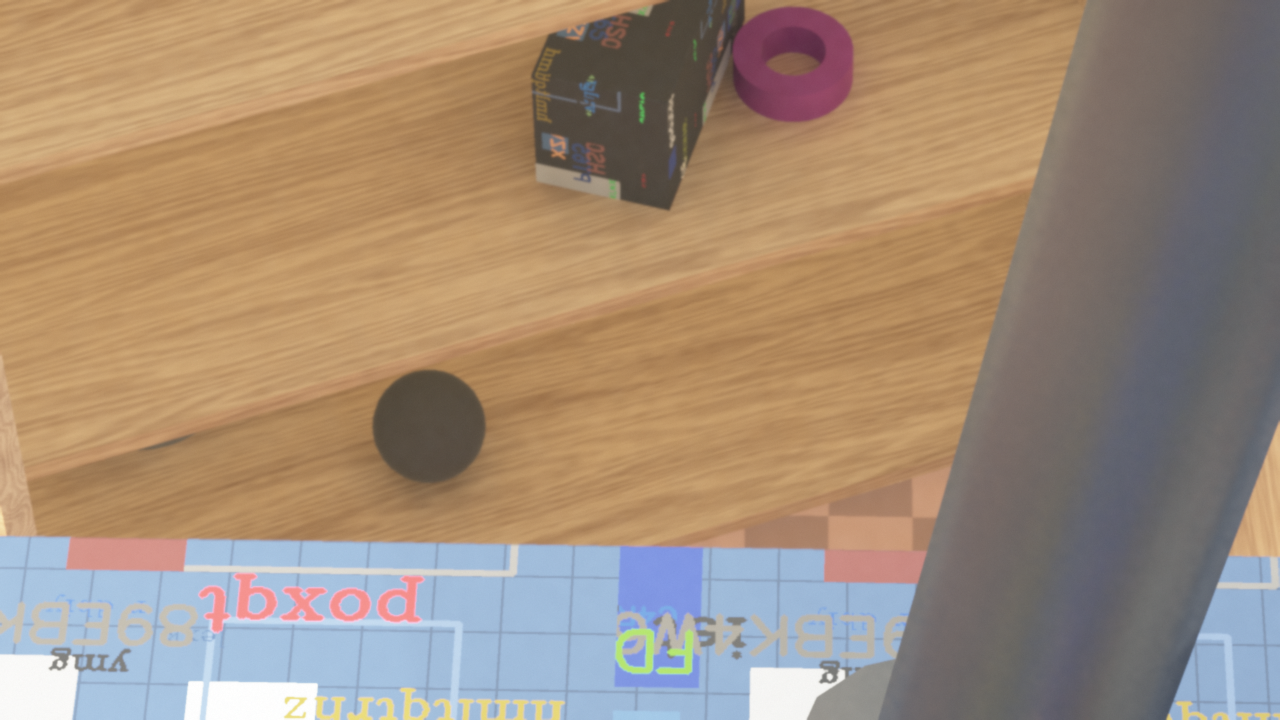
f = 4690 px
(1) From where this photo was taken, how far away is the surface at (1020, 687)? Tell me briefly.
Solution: I'd estimate 1.00 metres.
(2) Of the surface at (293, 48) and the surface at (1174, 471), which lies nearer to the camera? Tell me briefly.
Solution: That's the surface at (1174, 471).
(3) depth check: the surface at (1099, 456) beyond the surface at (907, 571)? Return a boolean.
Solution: false
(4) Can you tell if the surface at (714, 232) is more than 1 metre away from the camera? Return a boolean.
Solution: true
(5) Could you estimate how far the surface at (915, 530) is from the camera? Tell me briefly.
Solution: It's 2.39 metres away.
